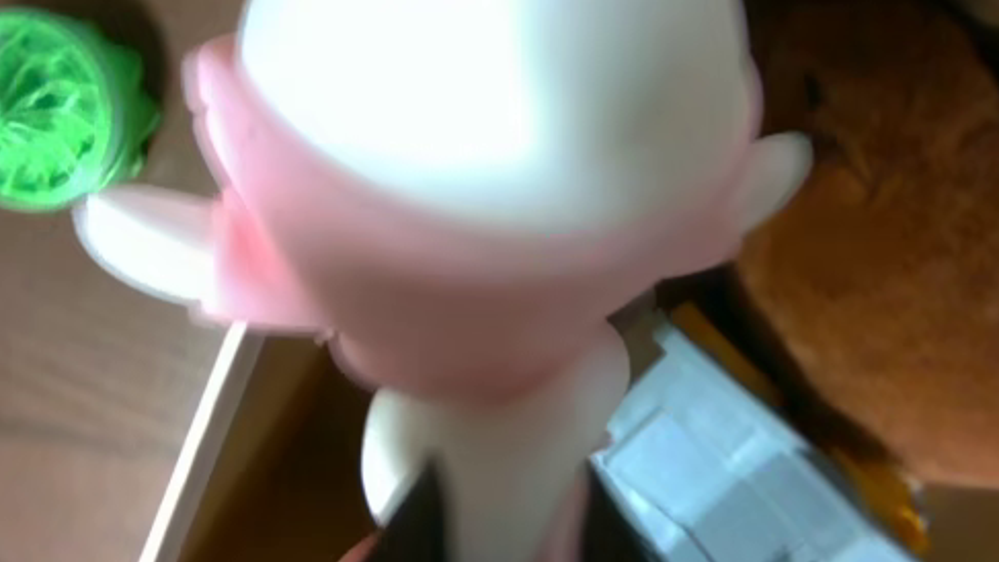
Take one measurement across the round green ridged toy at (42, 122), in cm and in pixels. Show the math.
Physical size ≈ 5.1 cm
Opposite edges: (42, 13), (42, 210)
Size in pixels = 210 - 13 = 197 px
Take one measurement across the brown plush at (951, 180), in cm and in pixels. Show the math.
Physical size ≈ 9.3 cm
Opposite edges: (951, 17), (951, 483)
Size in pixels = 483 - 17 = 466 px
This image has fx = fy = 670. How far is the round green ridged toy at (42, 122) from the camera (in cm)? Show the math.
Distance from the camera = focal length × physical size / size in pixels = 670 × 5.1 / 197 = 17.3 cm
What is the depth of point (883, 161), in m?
0.120
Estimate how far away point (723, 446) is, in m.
0.137
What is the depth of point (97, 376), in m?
0.217
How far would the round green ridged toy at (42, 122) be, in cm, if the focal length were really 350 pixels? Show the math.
Distance from the camera = focal length × physical size / size in pixels = 350 × 5.1 / 197 = 9.1 cm
